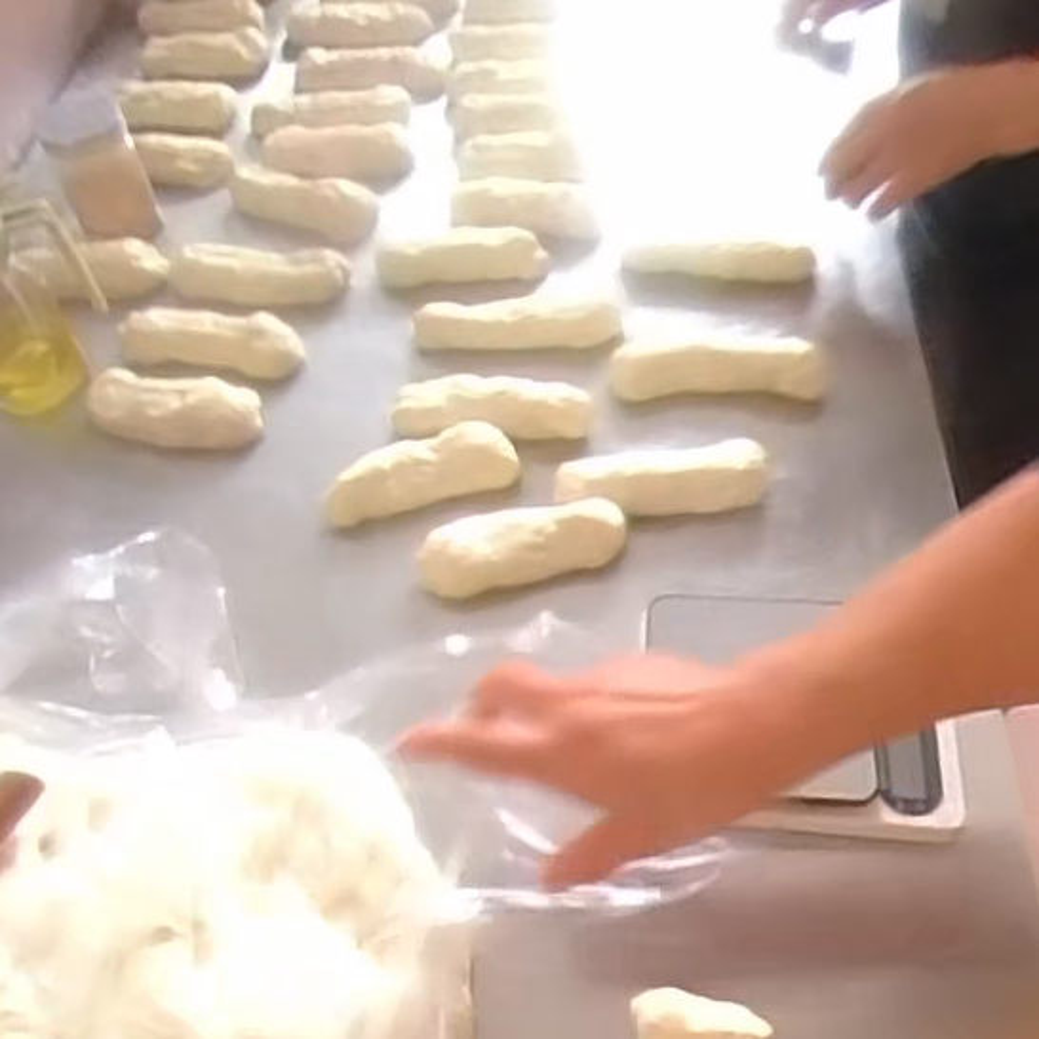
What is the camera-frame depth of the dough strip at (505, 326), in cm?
83.8
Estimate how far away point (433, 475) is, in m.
0.738
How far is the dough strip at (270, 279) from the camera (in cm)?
89.0
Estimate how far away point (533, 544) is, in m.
0.689
